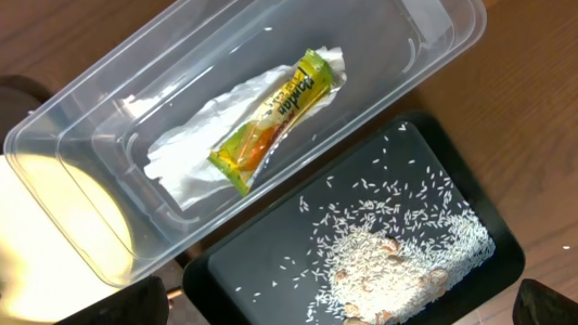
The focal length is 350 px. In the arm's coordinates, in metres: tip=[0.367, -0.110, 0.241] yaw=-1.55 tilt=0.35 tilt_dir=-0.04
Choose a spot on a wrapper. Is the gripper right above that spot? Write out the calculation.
Wrapper: pixel (272, 116)
Spot straight below the gripper: (332, 195)
Error right in the image ≈ -0.051 m
Error up in the image ≈ 0.073 m
Image right, in the arm's axes = (cos(yaw), sin(yaw)) = (cos(-1.55), sin(-1.55)) = (0.021, -1.000)
Image up, in the arm's axes = (-sin(yaw), cos(yaw)) = (1.000, 0.021)
Move = error right · image right + error up · image up = -0.051 · (0.021, -1.000) + 0.073 · (1.000, 0.021) = (0.072, 0.053) m
Target = tip + move = (0.367, -0.110) + (0.072, 0.053) = (0.439, -0.057) m
Length of the move = √(0.072² + 0.053²) = 0.089 m
Lined up (within 0.02 m)? 0.089 ≥ 0.02, so no
